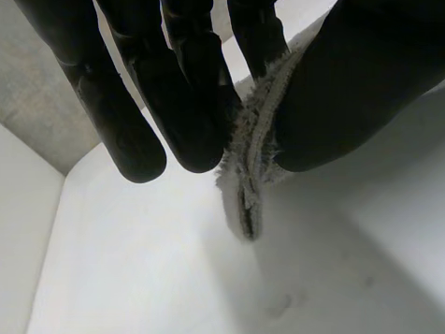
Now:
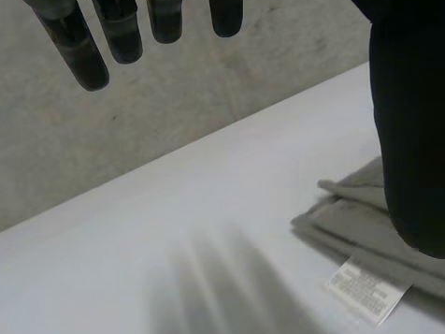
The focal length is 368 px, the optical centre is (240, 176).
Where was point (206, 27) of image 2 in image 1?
out of view
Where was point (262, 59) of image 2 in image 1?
out of view
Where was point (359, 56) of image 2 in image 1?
out of view
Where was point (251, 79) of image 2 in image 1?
out of view
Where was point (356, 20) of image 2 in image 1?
out of view
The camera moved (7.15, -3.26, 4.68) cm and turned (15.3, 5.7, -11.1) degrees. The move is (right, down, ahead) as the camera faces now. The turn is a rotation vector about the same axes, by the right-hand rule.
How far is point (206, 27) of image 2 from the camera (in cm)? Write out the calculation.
Match in image 1: out of view, so can't triangulate
Depth by eye: about 65.5 cm
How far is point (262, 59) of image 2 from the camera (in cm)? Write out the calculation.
Match in image 1: out of view, so can't triangulate
Depth by eye: about 70.2 cm
